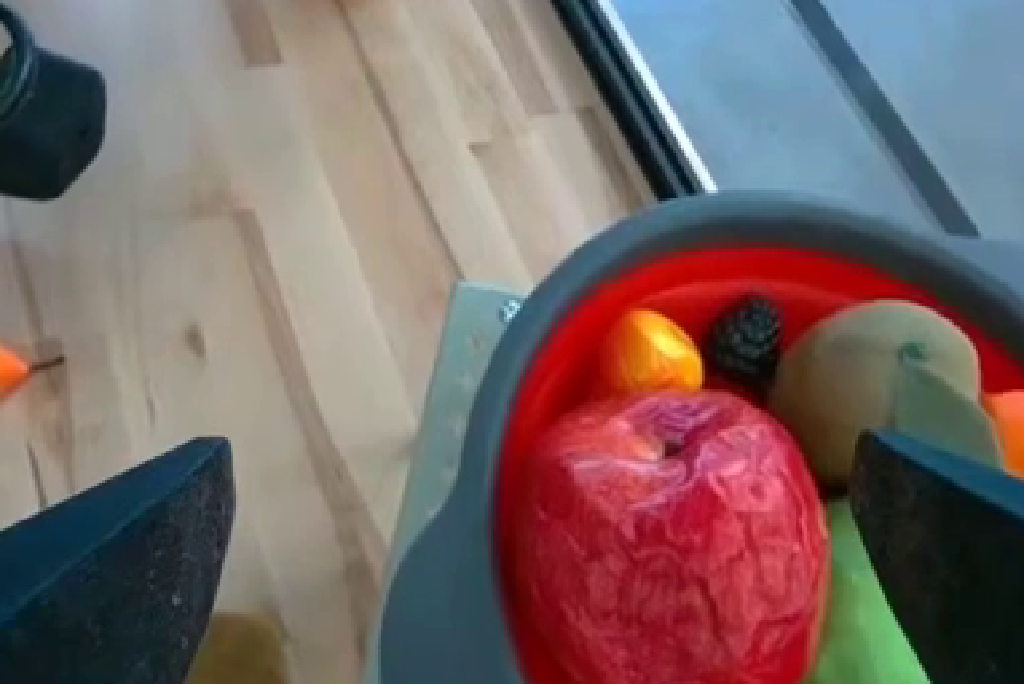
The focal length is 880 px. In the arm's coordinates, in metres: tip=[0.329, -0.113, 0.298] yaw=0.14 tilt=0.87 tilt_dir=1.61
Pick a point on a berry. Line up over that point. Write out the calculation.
Berry: pixel (741, 350)
Spot straight below the gripper: (482, 619)
Offset right in the picture ~ 0.079 m
Offset up in the picture ~ 0.084 m
Picture right, in the arm's axes = (cos(yaw), sin(yaw)) = (cos(0.14), sin(0.14)) = (0.990, 0.140)
Picture up, in the arm's axes = (-sin(yaw), cos(yaw)) = (-0.140, 0.990)
Move = offset right * picture right + offset up * picture up = 0.079 * (0.990, 0.140) + 0.084 * (-0.140, 0.990) = (0.066, 0.094) m
New position = tip + move = (0.329, -0.113) + (0.066, 0.094) = (0.395, -0.019) m
Distance to move = sqrt(0.066**2 + 0.094**2) = 0.115 m
Lined up before moving (within 0.02 m)? 0.115 >= 0.02, so no
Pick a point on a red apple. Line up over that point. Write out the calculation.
Red apple: pixel (668, 527)
Spot straight below the gripper: (482, 619)
Offset right in the picture ~ 0.035 m
Offset up in the picture ~ 0.014 m
Picture right, in the arm's axes = (cos(yaw), sin(yaw)) = (cos(0.14), sin(0.14)) = (0.990, 0.140)
Picture up, in the arm's axes = (-sin(yaw), cos(yaw)) = (-0.140, 0.990)
Move = offset right * picture right + offset up * picture up = 0.035 * (0.990, 0.140) + 0.014 * (-0.140, 0.990) = (0.033, 0.019) m
New position = tip + move = (0.329, -0.113) + (0.033, 0.019) = (0.362, -0.094) m
Distance to move = sqrt(0.033**2 + 0.019**2) = 0.038 m
Lined up before moving (within 0.02 m)? 0.038 >= 0.02, so no
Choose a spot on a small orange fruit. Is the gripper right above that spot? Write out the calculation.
Small orange fruit: pixel (652, 360)
Spot straight below the gripper: (482, 619)
Offset right in the picture ~ 0.047 m
Offset up in the picture ~ 0.071 m
Picture right, in the arm's axes = (cos(yaw), sin(yaw)) = (cos(0.14), sin(0.14)) = (0.990, 0.140)
Picture up, in the arm's axes = (-sin(yaw), cos(yaw)) = (-0.140, 0.990)
Move = offset right * picture right + offset up * picture up = 0.047 * (0.990, 0.140) + 0.071 * (-0.140, 0.990) = (0.037, 0.077) m
New position = tip + move = (0.329, -0.113) + (0.037, 0.077) = (0.366, -0.036) m
Distance to move = sqrt(0.037**2 + 0.077**2) = 0.085 m
Lined up (within 0.02 m)? 0.085 >= 0.02, so no
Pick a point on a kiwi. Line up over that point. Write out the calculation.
Kiwi: pixel (829, 401)
Spot straight below the gripper: (482, 619)
Offset right in the picture ~ 0.095 m
Offset up in the picture ~ 0.061 m
Picture right, in the arm's axes = (cos(yaw), sin(yaw)) = (cos(0.14), sin(0.14)) = (0.990, 0.140)
Picture up, in the arm's axes = (-sin(yaw), cos(yaw)) = (-0.140, 0.990)
Move = offset right * picture right + offset up * picture up = 0.095 * (0.990, 0.140) + 0.061 * (-0.140, 0.990) = (0.086, 0.074) m
New position = tip + move = (0.329, -0.113) + (0.086, 0.074) = (0.415, -0.039) m
Distance to move = sqrt(0.086**2 + 0.074**2) = 0.113 m
Lined up before moving (within 0.02 m)? 0.113 >= 0.02, so no
